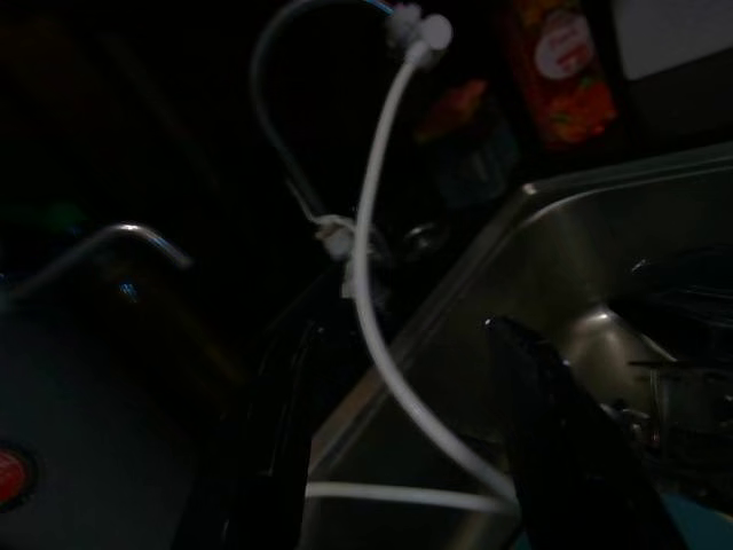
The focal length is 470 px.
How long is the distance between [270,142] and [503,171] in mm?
332

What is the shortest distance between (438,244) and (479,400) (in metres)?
0.194

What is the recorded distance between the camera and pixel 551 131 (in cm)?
61.6

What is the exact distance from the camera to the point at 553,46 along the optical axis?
0.567m

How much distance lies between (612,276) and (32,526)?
0.629m

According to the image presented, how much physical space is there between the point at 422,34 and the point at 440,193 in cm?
28.2

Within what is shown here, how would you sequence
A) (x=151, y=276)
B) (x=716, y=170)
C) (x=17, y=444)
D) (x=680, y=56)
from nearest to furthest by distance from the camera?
(x=17, y=444), (x=151, y=276), (x=716, y=170), (x=680, y=56)

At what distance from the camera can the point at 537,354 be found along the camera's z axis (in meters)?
0.084

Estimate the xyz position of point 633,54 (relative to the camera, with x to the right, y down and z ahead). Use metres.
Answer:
(0.395, -0.320, 0.688)

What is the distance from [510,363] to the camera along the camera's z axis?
9.1cm

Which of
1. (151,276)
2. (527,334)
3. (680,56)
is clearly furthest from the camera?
(680,56)

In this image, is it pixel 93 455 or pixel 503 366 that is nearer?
pixel 503 366

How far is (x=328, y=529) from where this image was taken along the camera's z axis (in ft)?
1.269

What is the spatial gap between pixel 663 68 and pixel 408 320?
1.777 ft

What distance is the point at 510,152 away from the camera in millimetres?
655

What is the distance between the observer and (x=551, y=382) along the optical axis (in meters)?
0.078

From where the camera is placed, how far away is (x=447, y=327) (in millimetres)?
519

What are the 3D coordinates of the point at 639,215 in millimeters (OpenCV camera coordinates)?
(322, -64, 549)

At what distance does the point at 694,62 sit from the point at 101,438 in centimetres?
81.8

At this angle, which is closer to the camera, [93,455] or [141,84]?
[93,455]

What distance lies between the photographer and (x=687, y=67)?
2.110 ft

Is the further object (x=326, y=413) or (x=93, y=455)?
(x=326, y=413)

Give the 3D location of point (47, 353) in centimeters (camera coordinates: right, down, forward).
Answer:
(-19.4, 5.1, 28.2)
